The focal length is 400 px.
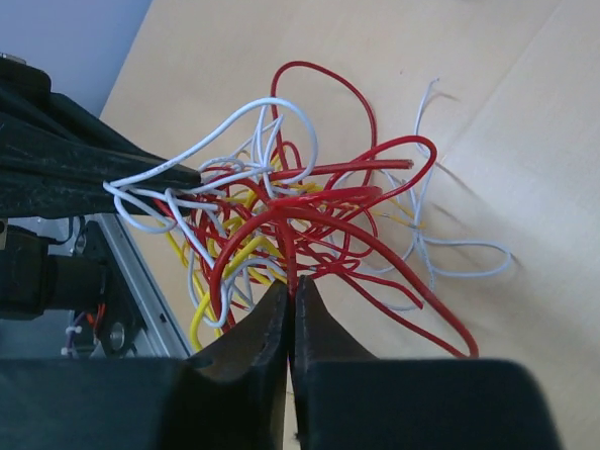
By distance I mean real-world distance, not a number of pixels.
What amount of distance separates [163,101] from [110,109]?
0.496 ft

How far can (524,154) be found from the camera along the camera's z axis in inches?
8.29

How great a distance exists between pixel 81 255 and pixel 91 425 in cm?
53.9

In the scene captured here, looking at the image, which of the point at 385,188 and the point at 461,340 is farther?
the point at 385,188

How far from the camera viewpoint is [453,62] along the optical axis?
0.247 metres

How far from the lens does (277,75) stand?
1.161ft

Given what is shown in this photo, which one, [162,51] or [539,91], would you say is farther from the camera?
[162,51]

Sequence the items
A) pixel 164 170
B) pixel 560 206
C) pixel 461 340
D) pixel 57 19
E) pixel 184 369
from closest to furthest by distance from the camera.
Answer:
pixel 184 369, pixel 164 170, pixel 560 206, pixel 461 340, pixel 57 19

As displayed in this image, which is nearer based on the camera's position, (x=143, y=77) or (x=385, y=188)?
(x=385, y=188)

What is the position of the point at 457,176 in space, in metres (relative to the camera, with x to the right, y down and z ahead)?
(0.092, -0.028, 0.233)

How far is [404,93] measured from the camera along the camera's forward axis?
0.266 metres

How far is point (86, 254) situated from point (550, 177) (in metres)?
0.500

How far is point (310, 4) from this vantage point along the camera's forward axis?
34.2 cm

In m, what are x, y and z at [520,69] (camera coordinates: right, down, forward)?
(0.123, -0.087, 0.219)

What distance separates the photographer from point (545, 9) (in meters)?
0.216

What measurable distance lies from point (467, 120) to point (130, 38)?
56.6 cm

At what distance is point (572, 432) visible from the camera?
176 millimetres

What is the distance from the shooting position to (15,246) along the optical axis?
39.1cm

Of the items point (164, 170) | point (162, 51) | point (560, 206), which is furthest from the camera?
point (162, 51)

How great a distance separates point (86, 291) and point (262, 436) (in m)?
0.463

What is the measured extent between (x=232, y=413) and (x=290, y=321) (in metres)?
0.057

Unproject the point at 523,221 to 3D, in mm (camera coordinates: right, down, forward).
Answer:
(117, -2, 205)

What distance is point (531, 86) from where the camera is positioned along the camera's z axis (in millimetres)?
214
